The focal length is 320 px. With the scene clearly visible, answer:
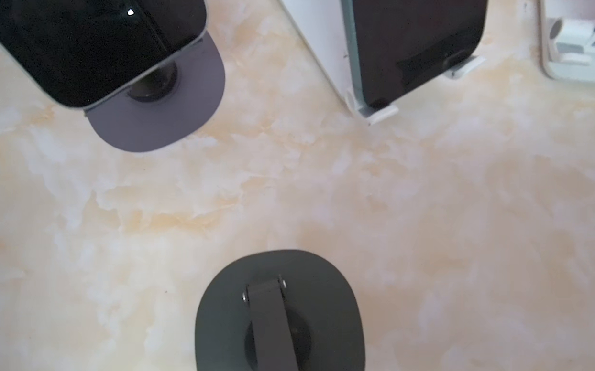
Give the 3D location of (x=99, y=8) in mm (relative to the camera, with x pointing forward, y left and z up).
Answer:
(120, 71, 58)

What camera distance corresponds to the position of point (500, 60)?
19.5 cm

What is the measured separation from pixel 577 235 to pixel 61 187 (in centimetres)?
27.5

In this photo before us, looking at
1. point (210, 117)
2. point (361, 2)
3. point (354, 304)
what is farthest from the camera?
point (210, 117)

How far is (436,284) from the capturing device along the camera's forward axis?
6.30 inches

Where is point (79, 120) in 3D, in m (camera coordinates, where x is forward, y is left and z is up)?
(0.186, 0.125, 0.034)

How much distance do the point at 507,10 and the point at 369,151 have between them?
0.120 m

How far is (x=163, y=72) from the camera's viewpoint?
0.616 ft

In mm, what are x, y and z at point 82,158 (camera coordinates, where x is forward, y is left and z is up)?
(180, 121, 13)

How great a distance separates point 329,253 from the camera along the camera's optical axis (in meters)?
0.165

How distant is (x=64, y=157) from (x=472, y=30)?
8.75 inches

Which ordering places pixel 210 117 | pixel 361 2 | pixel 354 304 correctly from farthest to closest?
pixel 210 117 → pixel 354 304 → pixel 361 2

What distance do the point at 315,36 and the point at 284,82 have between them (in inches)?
1.20

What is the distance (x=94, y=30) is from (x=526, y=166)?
210 mm

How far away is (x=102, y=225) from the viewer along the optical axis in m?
0.169

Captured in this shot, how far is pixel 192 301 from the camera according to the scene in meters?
0.158

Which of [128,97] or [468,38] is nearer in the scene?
[468,38]

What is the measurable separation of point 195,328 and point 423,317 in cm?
11.3

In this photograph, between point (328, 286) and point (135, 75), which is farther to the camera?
point (328, 286)

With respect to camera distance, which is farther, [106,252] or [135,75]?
[106,252]

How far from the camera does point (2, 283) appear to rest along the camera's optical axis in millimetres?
161

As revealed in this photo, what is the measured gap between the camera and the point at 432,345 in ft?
0.498

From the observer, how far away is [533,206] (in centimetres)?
17.1
